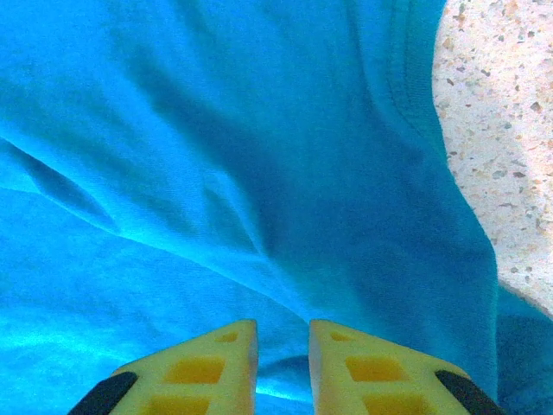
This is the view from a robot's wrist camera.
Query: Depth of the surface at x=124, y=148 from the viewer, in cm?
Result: 16.3 cm.
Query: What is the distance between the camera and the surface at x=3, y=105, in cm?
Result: 18.4 cm.
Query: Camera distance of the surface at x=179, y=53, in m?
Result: 0.160 m.
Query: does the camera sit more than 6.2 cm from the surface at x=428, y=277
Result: Yes.
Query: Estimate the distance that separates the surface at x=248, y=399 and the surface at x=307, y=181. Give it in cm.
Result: 9.2 cm.
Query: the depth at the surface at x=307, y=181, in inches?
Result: 5.7 in.
